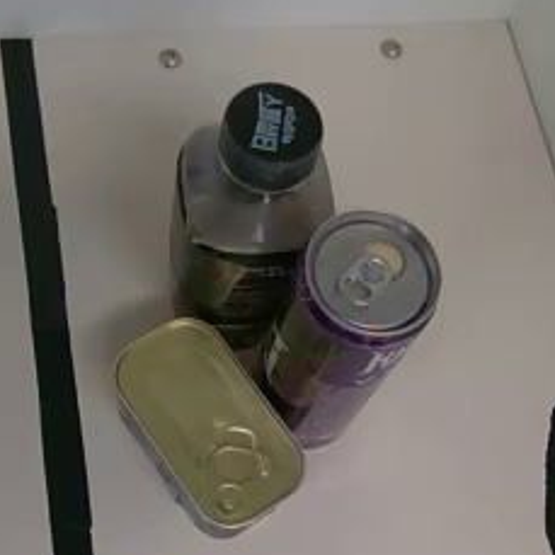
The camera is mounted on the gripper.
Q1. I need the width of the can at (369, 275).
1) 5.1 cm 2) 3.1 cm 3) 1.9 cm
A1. 1)

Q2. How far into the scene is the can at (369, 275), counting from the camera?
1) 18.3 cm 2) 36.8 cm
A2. 2)

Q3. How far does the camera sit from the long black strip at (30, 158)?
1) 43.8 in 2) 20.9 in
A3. 2)

